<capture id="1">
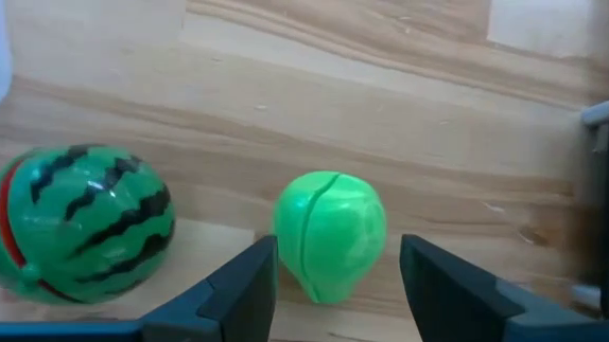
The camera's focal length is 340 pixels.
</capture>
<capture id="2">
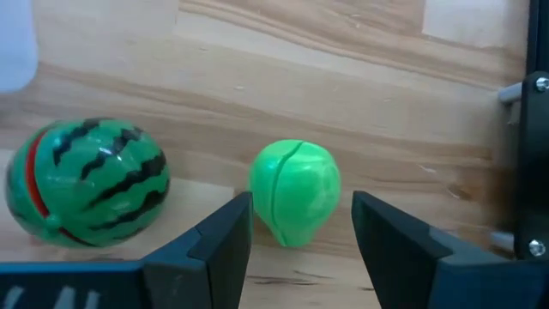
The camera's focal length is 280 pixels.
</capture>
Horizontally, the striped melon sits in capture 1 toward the left.
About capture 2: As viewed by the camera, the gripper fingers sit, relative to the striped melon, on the right.
